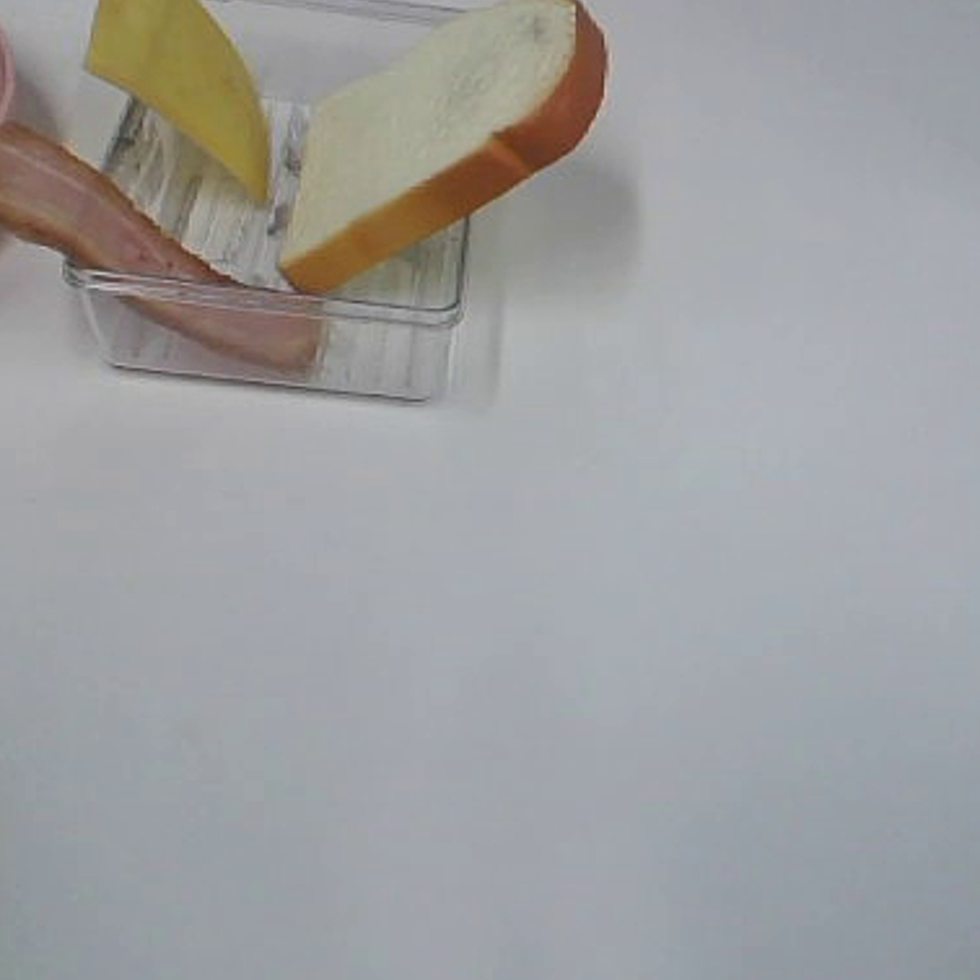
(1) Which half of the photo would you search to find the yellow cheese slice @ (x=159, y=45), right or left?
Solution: left
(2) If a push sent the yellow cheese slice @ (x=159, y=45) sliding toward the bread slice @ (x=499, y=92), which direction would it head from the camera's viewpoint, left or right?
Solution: right
